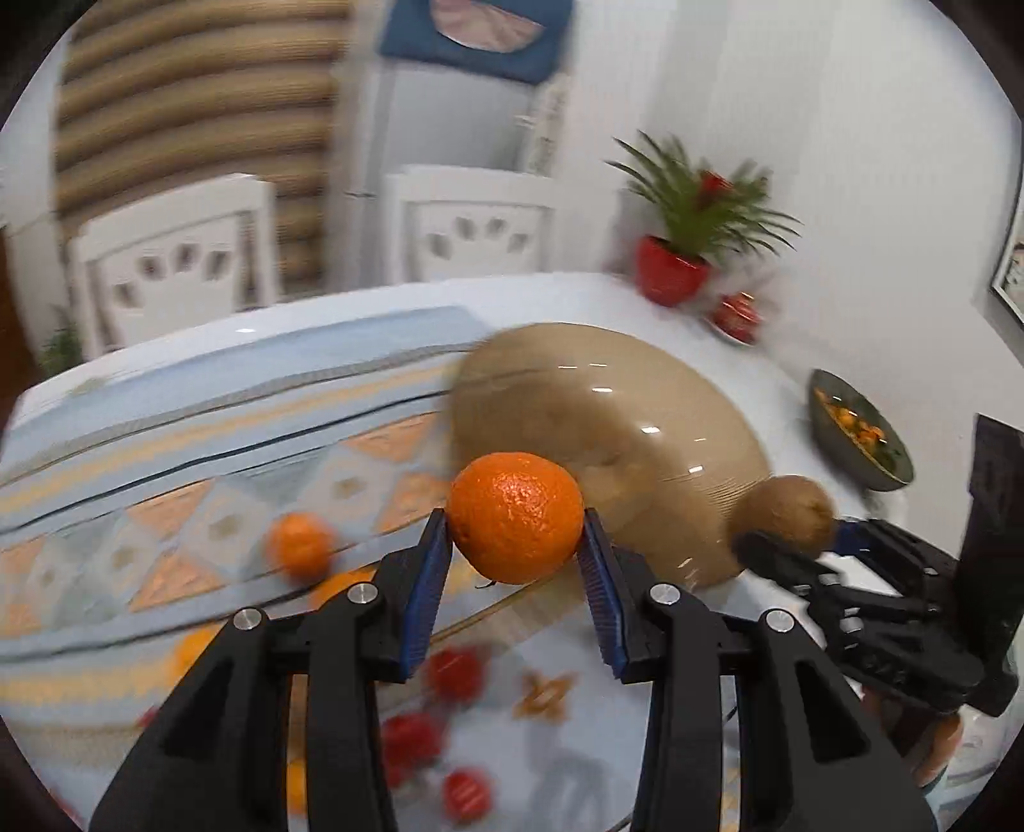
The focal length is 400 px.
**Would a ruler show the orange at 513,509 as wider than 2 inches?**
Nope.

